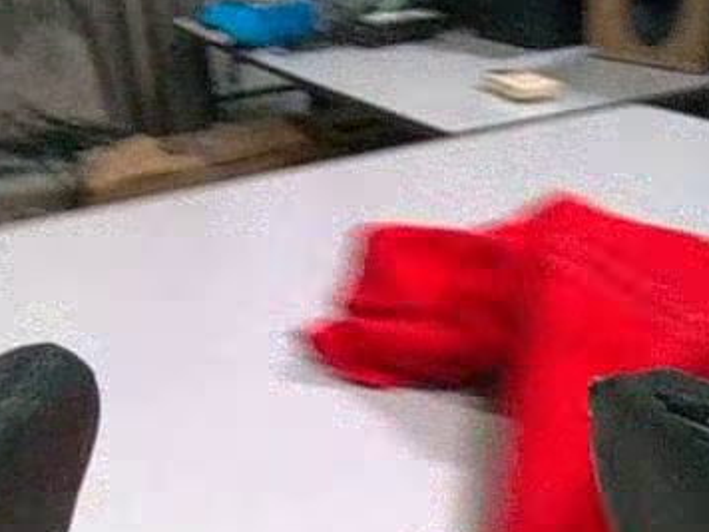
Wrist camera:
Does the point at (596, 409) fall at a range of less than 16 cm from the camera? Yes
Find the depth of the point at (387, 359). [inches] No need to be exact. 16 in
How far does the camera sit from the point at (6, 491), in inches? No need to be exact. 3 in
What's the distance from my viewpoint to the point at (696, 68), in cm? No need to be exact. 96 cm
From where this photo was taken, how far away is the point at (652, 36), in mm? 1017 mm
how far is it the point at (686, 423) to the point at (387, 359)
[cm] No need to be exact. 31 cm
